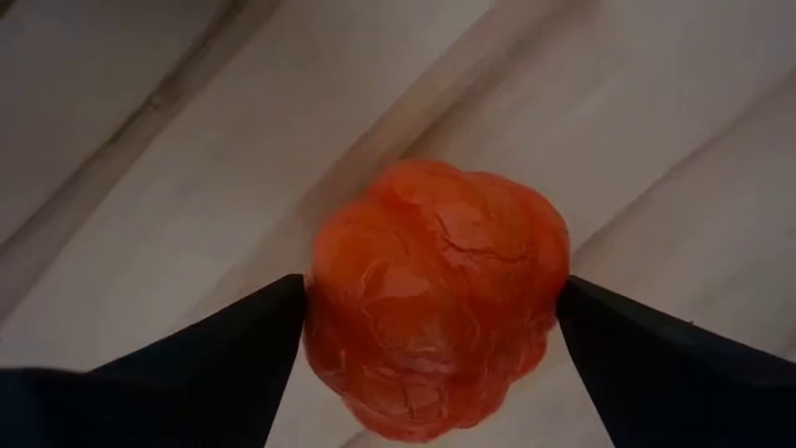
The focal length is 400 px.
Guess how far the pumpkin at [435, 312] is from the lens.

3.4 inches.

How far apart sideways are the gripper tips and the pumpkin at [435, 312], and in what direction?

Left by 0.1 inches.

